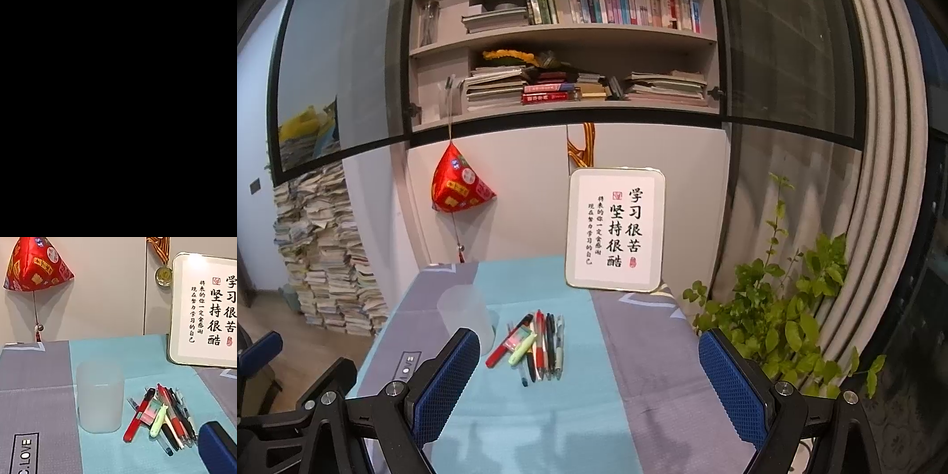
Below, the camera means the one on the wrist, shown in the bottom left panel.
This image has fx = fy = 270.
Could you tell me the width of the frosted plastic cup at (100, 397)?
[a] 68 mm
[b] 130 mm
a

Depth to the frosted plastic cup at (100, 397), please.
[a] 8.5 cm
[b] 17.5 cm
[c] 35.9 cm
c

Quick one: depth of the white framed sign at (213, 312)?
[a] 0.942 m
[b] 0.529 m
b

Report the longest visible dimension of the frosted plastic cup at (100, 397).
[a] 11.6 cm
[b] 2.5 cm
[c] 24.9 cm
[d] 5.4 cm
a

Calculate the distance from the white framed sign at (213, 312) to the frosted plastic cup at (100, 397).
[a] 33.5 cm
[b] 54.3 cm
a

